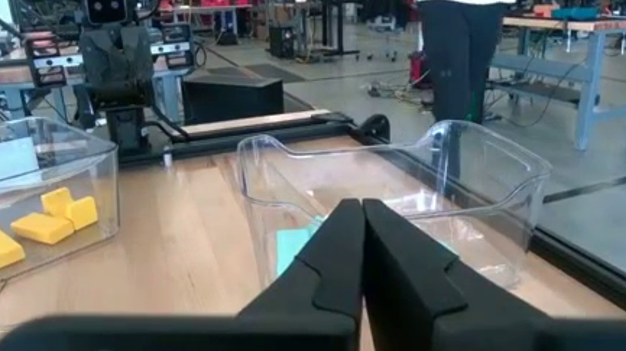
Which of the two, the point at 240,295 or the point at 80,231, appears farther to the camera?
the point at 80,231

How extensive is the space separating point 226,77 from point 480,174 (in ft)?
8.12

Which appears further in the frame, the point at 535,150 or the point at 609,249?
the point at 535,150

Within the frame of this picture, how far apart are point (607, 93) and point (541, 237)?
4073 millimetres

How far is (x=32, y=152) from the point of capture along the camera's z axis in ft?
1.99

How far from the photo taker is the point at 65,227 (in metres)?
0.46

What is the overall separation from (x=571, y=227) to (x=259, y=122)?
1.83 meters

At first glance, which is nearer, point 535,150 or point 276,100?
point 276,100

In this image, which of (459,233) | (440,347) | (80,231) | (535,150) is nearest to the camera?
(440,347)

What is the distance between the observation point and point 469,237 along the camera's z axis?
377 mm

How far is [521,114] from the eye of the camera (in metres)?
3.86

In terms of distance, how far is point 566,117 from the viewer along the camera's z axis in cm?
374.7

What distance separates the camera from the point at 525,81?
3.74m

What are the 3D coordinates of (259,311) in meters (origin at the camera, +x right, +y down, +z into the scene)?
(-0.007, 0.018, 0.062)

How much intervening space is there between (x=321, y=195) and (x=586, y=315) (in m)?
0.30

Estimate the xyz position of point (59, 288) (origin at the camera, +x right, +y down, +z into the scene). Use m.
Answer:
(-0.230, 0.102, 0.423)

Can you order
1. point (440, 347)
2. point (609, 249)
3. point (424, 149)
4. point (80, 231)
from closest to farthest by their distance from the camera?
point (440, 347), point (80, 231), point (424, 149), point (609, 249)

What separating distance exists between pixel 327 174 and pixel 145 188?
252mm

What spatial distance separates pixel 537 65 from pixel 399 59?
2229 millimetres

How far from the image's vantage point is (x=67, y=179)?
436mm

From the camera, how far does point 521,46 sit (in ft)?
11.98

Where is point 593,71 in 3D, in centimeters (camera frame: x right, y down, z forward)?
(180.8, -67.3, 295.7)

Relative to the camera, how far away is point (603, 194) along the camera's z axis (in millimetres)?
2443
